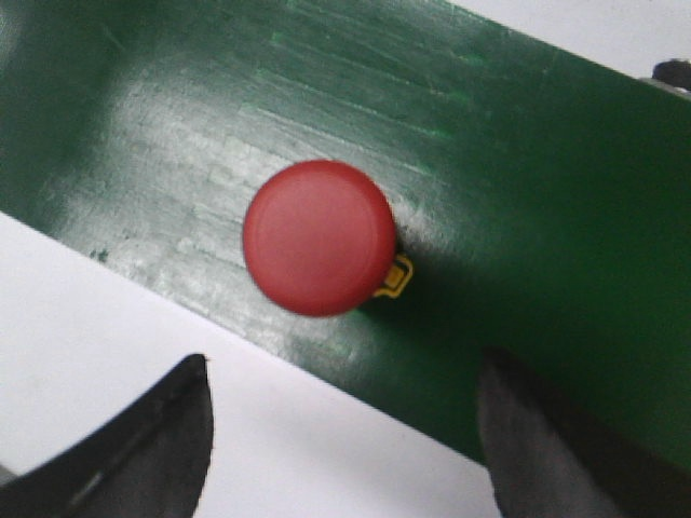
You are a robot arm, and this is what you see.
[request] What's the grasp width for the red button at [320, 229]?
[reply] 32 mm.
[request] For this image, determine the depth of the red button at [320, 229].
[reply] 108 mm.
